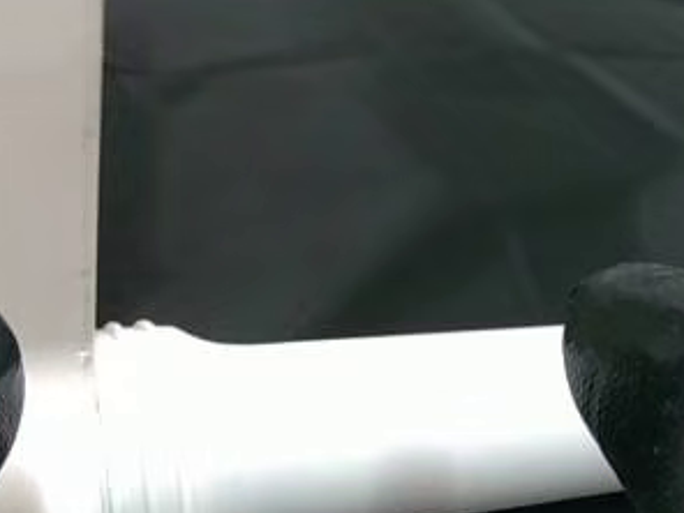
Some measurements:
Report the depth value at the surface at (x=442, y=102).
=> 0.350 m.
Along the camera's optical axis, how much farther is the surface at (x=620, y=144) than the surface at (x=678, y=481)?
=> Something like 0.249 m.
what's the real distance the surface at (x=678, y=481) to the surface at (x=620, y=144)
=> Approximately 0.263 m.
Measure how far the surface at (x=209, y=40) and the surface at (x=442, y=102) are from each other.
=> 0.101 m or so.
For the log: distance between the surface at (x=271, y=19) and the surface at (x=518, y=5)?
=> About 0.124 m apart.
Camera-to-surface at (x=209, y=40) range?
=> The depth is 0.381 m.
